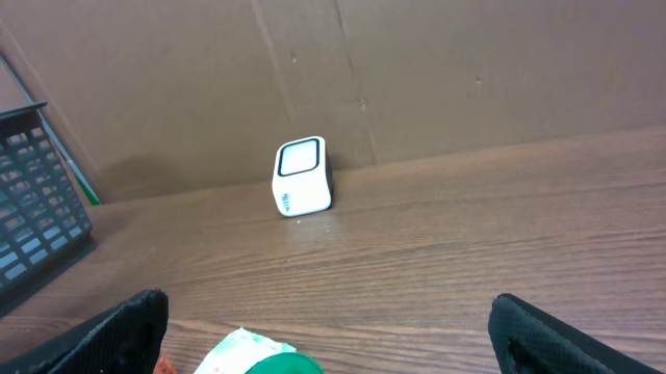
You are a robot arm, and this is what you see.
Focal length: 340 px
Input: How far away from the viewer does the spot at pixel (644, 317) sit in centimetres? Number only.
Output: 25.0
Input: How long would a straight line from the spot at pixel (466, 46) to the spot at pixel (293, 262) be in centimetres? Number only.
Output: 40.9
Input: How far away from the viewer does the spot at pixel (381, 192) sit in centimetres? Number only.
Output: 53.7
